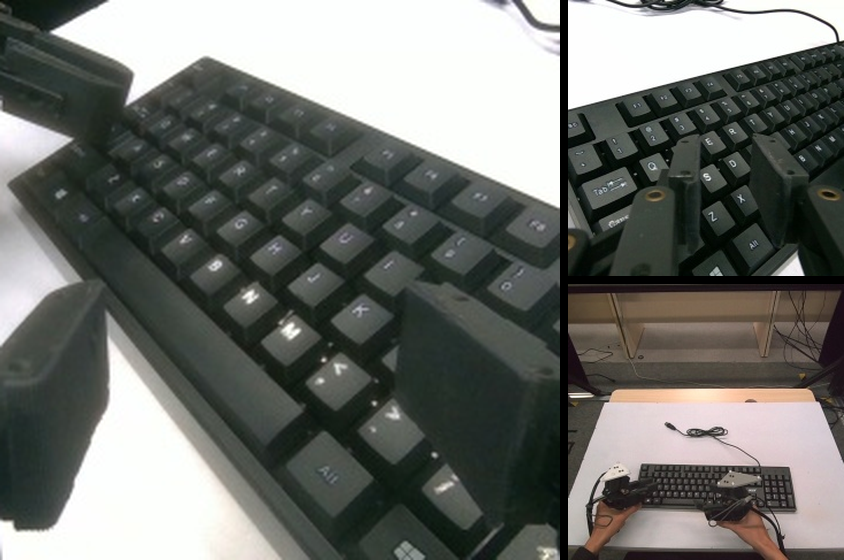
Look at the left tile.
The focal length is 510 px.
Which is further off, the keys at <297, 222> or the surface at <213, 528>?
keys at <297, 222>
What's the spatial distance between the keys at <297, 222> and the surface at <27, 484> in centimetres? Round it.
13
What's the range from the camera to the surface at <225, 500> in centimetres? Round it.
14
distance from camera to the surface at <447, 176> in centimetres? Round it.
18
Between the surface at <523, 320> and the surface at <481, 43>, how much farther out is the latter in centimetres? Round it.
13
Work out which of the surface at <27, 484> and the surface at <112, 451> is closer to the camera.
surface at <27, 484>
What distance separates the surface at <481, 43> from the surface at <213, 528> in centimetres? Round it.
26
